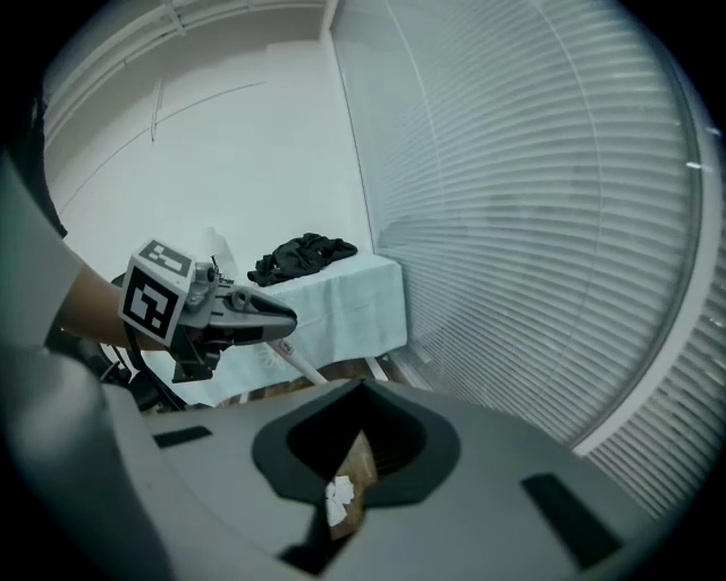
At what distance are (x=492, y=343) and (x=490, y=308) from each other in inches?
4.06

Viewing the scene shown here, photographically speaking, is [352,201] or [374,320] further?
[352,201]

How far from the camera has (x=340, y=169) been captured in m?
1.017

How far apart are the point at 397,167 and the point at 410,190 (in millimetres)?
113

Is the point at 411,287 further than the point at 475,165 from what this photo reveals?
Yes

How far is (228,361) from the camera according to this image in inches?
23.53

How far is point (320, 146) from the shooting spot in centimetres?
93.2

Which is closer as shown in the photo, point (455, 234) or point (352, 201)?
point (455, 234)

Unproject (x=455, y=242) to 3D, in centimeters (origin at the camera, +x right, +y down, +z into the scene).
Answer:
(25.7, -13.6, 43.7)

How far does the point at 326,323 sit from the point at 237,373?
0.477 m

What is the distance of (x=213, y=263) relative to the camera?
2.892 feet

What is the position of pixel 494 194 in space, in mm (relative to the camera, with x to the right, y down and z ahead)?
(279, -207, 287)

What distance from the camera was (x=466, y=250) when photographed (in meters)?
0.407

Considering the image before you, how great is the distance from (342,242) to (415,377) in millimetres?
932

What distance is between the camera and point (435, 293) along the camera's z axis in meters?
0.585

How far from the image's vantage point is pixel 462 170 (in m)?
0.333

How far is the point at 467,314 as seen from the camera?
0.464m
